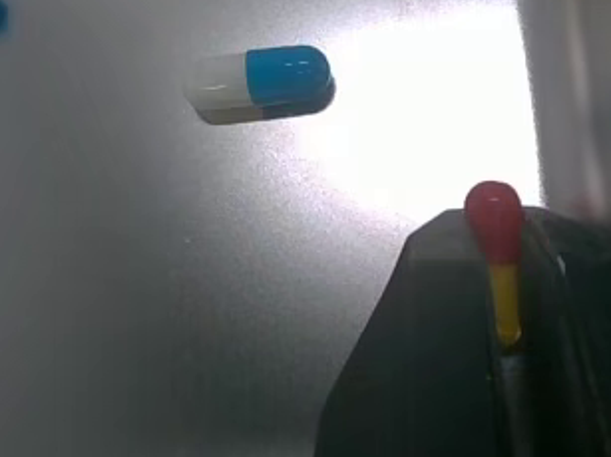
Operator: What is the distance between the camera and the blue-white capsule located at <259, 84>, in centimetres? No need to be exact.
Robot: 11cm.
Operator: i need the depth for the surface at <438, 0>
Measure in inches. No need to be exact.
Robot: 4in.
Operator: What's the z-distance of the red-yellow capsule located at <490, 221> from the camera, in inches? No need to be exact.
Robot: 4in.
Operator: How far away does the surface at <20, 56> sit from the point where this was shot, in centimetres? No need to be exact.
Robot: 12cm.
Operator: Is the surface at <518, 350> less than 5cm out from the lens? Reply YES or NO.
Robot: NO.
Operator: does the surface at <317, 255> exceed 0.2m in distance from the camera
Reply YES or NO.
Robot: NO.
